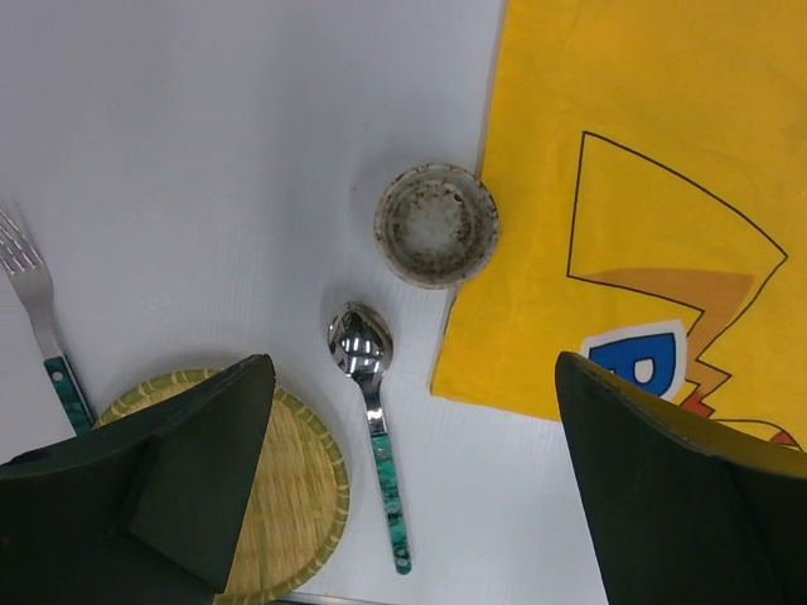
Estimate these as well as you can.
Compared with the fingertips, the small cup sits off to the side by 1.5 cm right.
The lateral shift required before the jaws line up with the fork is 24.5 cm left.
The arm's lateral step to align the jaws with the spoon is 2.9 cm left.
